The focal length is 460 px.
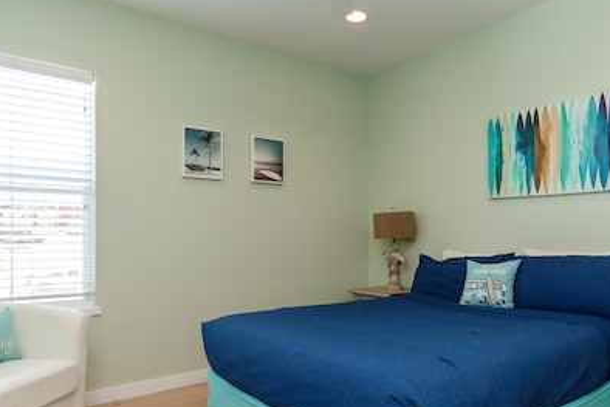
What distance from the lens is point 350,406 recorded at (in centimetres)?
159

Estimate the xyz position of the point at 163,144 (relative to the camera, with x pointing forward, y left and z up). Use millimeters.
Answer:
(3594, 1031, 432)

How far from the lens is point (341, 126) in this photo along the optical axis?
179 inches

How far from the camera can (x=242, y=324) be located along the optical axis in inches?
95.6

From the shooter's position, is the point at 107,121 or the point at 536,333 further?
the point at 107,121

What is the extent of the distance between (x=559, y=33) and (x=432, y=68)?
116 cm

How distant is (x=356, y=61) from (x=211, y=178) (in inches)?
69.6

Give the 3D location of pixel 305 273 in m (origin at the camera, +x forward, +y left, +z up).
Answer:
(4.25, -0.02, -0.64)

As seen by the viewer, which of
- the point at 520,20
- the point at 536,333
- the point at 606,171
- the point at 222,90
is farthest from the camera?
the point at 222,90

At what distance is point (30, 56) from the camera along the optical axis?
3150mm

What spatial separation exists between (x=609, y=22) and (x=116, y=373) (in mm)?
4021

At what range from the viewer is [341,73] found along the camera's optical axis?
15.0 feet

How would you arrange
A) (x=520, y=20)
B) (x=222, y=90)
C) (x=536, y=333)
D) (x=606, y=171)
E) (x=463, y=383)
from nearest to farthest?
(x=463, y=383) < (x=536, y=333) < (x=606, y=171) < (x=520, y=20) < (x=222, y=90)

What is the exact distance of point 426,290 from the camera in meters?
3.28

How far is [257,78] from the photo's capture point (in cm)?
405

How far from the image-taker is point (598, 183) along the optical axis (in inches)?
109

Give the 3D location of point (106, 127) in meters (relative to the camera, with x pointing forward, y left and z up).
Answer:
(3.39, 1.35, 0.52)

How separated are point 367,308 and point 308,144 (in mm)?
1954

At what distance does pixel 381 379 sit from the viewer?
153 centimetres

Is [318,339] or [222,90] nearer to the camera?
[318,339]

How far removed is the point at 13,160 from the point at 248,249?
171cm

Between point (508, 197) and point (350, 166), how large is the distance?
1.69 m

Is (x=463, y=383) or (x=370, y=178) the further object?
(x=370, y=178)
